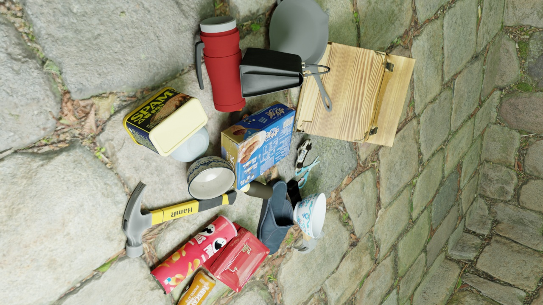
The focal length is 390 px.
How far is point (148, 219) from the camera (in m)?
0.94
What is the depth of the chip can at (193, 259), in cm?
99.8
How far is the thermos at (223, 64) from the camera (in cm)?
87.3
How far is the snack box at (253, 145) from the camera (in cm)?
100.0
